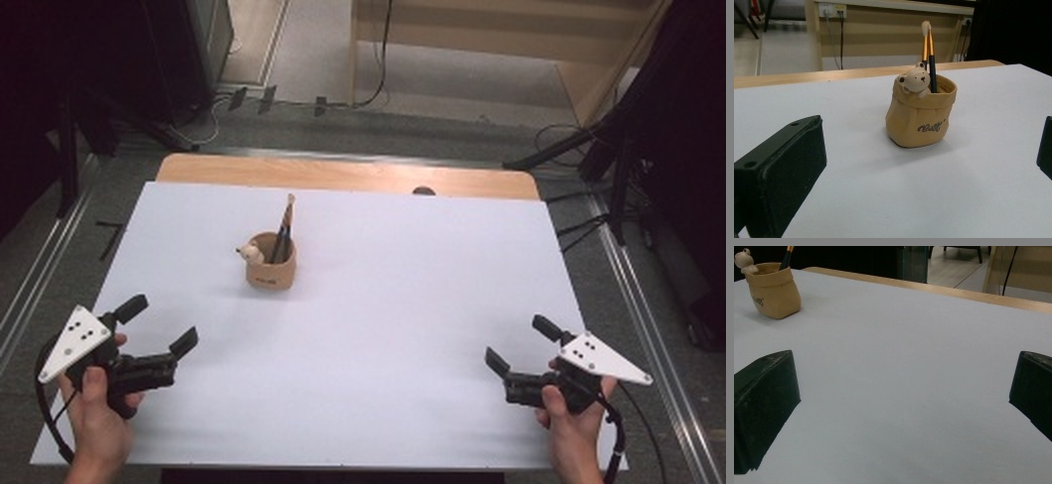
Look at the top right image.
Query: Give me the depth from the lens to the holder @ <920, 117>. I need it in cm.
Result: Maybe 25 cm.
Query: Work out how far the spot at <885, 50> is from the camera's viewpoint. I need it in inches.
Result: About 68 in from the camera.
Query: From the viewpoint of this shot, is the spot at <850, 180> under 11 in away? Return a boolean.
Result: true
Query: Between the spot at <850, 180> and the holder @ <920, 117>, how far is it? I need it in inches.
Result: Roughly 4 in in a straight line.
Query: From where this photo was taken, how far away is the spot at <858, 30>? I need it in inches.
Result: Looks like 61 in.
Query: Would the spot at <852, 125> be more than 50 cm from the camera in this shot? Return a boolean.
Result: false
